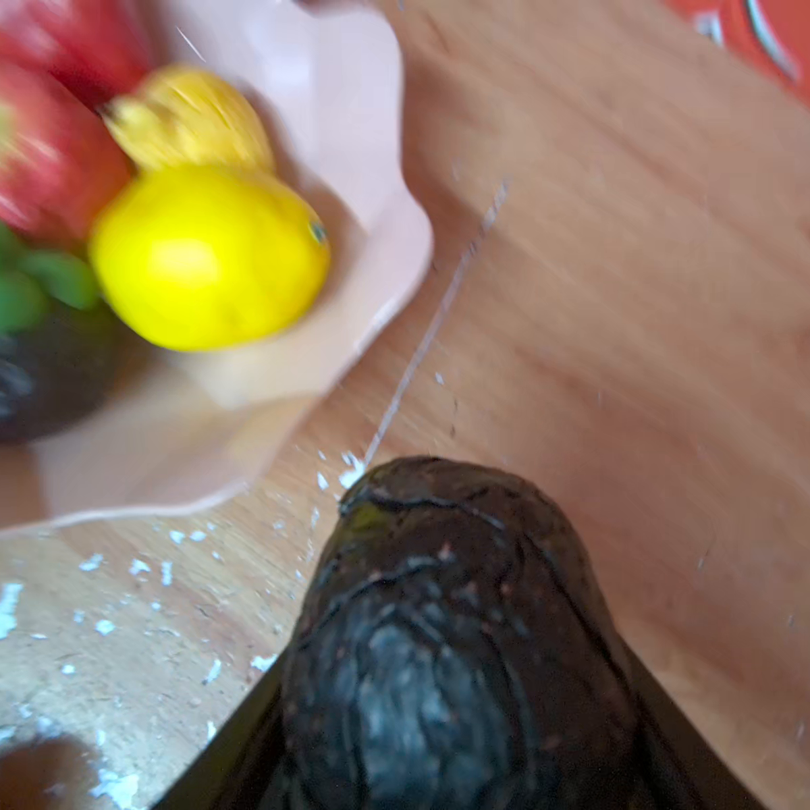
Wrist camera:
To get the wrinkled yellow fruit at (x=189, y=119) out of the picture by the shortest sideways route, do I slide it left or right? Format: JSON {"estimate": "left"}
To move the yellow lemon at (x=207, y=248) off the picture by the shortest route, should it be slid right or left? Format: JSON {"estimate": "left"}
